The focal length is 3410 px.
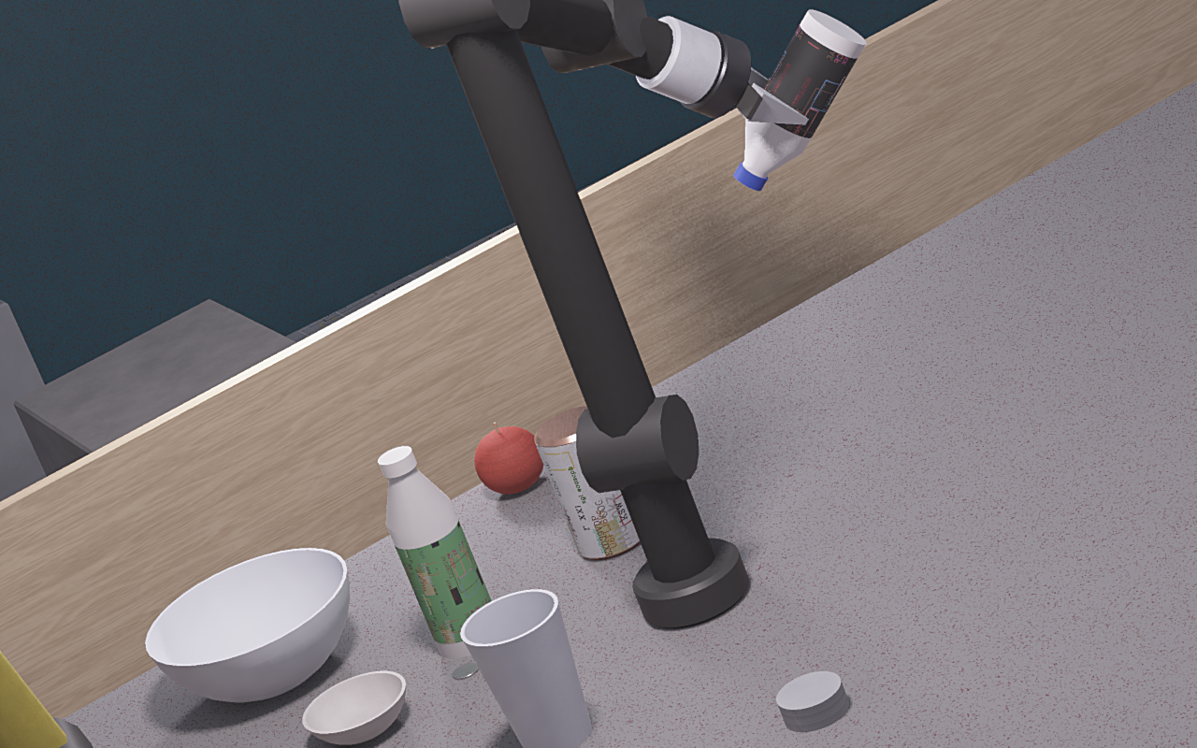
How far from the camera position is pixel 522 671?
8.684ft

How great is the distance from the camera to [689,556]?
9.187 ft

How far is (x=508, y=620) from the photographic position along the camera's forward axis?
8.891 feet

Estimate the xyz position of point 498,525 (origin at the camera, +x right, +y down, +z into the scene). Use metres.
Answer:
(-0.091, 0.138, 3.116)

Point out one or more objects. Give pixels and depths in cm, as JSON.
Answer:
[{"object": "bottle", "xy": [432, 551], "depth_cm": 285.9}]

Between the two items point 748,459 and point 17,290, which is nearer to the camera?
point 748,459

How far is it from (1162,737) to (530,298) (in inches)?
48.40

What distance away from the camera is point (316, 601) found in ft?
9.946

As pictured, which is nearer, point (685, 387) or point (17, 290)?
point (685, 387)

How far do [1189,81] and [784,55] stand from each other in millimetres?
817

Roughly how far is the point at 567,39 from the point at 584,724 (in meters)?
0.597

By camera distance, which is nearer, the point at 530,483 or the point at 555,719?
the point at 555,719

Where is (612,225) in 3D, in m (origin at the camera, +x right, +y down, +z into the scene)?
(0.014, -0.153, 3.522)

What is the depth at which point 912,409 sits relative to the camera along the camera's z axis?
3035mm

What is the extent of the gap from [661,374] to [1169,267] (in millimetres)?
660

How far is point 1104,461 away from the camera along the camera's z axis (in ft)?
9.241

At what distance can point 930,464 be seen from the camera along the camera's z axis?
2924 mm

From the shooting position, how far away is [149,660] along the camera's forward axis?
3378 mm
